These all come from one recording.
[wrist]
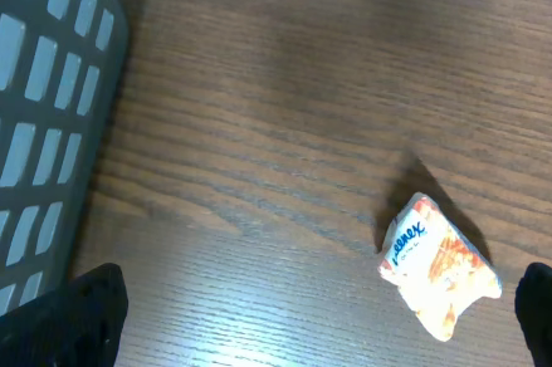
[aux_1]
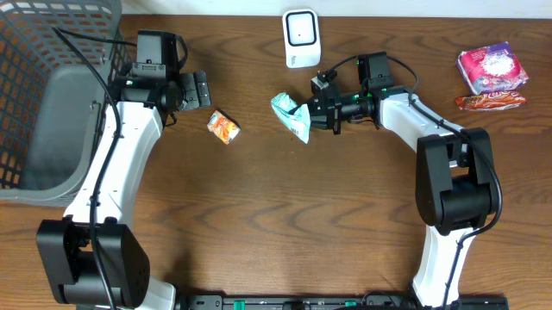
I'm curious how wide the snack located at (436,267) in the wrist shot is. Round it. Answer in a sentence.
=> To grasp the snack located at (436,267) in the wrist shot, the gripper must open about 0.06 m.
